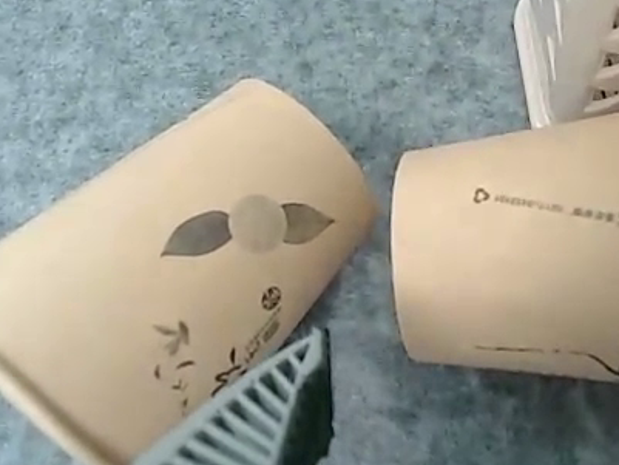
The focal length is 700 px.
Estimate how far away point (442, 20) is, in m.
0.215
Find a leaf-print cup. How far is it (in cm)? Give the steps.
Position in the image: (147, 306)
Edges: (0, 391), (328, 131)
Span in the image = √((328 - 0)² + (391 - 131)²) = 419 px
True span ≈ 8.3 cm
Depth = focal length · true span / span in the image = 700 · 8.3 / 419 = 13.9 cm
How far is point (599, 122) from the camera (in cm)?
14.4
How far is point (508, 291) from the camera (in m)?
0.135
